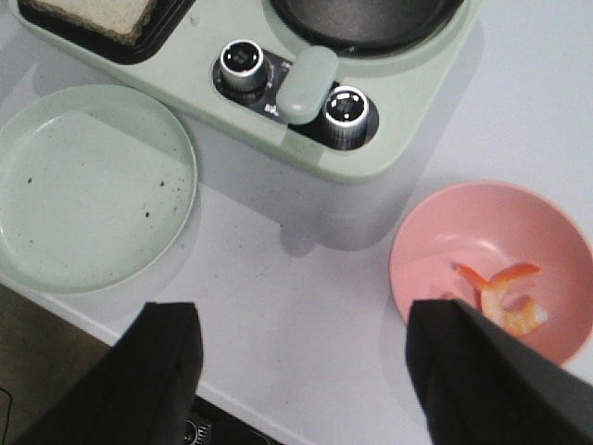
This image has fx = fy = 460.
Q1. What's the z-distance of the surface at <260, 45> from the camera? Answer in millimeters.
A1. 357 millimetres

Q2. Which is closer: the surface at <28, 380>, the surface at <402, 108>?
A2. the surface at <402, 108>

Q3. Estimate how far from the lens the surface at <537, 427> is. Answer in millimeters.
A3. 69 millimetres

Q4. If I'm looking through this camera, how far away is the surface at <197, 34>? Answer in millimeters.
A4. 363 millimetres

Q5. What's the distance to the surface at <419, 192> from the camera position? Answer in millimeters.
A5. 381 millimetres

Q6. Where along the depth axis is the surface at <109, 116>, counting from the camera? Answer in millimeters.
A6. 406 millimetres

